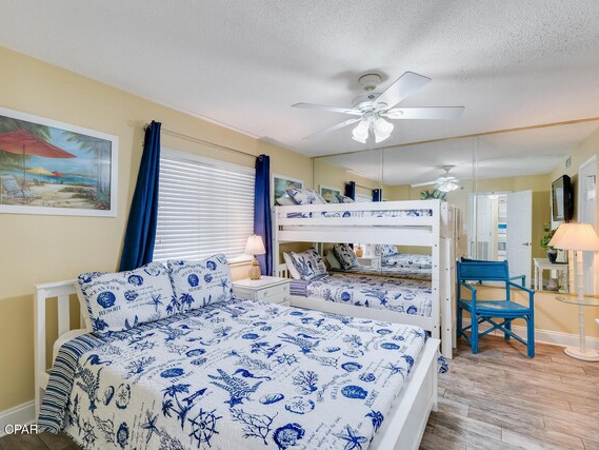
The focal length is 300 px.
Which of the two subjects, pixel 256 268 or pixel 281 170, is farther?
pixel 281 170

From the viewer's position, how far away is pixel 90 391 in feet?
5.14

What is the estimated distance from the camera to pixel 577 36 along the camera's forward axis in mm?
1770

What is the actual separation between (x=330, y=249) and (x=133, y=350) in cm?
330

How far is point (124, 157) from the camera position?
8.51ft

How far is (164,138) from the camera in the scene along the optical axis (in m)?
2.89

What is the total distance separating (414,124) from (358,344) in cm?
254

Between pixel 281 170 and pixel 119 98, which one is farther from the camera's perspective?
pixel 281 170

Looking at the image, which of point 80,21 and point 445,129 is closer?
point 80,21

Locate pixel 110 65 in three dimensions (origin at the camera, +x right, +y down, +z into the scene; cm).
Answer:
(-137, -115, 219)

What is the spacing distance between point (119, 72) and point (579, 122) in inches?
171

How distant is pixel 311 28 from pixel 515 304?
3376 mm

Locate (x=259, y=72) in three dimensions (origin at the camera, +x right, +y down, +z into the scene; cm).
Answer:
(-29, -113, 224)

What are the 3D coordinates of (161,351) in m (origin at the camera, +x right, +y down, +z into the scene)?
(-0.78, 0.72, 1.72)

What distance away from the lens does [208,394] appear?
50.8 inches

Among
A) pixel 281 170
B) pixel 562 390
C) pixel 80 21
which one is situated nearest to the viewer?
pixel 80 21

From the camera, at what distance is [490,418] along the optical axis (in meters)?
2.09

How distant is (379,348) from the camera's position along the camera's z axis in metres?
1.80

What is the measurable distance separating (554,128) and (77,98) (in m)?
4.53

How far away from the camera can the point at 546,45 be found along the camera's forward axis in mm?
1867

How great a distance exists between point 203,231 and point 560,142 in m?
4.04

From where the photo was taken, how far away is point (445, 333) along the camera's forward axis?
9.84ft

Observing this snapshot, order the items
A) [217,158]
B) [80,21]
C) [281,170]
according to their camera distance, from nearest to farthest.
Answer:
[80,21], [217,158], [281,170]
